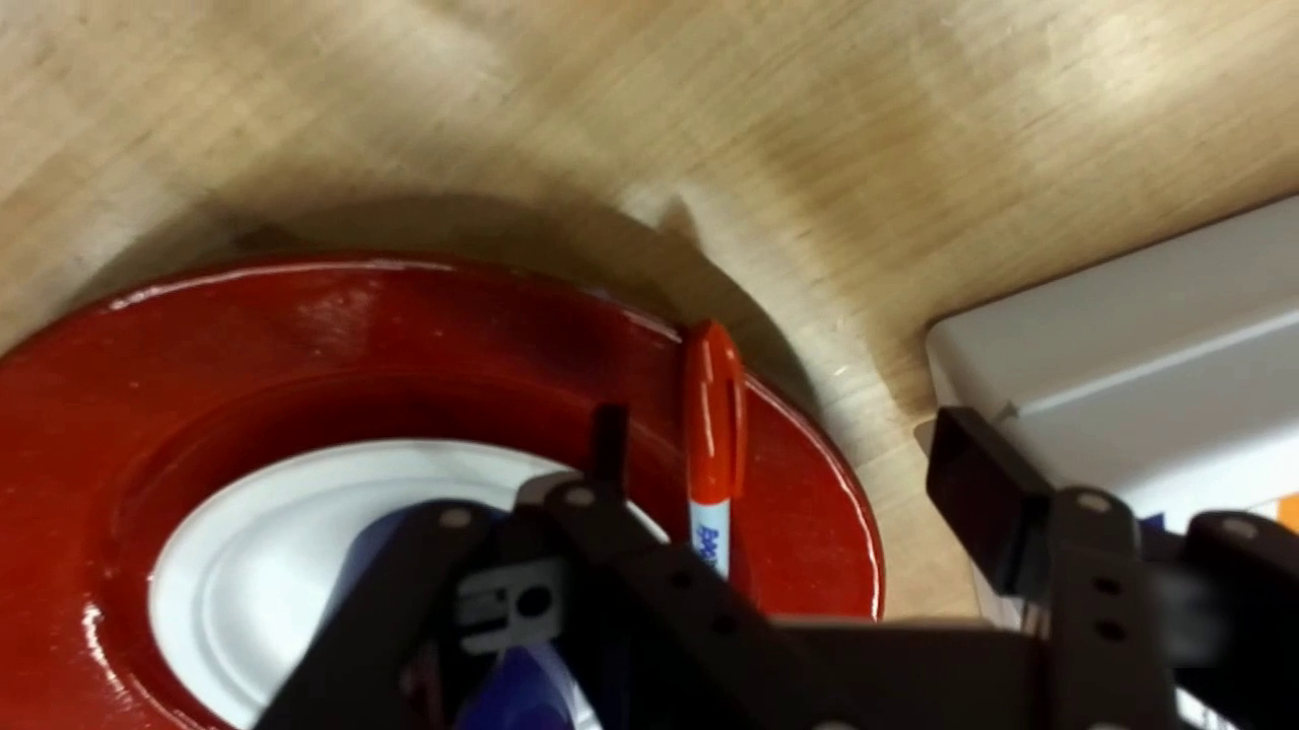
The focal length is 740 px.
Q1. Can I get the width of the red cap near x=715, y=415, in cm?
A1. 1.4 centimetres

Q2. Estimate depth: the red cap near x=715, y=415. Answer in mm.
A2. 164 millimetres

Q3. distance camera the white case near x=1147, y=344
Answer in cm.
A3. 15.2 centimetres

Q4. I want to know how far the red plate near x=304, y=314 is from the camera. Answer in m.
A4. 0.152 metres

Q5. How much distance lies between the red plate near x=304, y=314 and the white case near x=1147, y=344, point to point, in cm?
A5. 17.2 centimetres

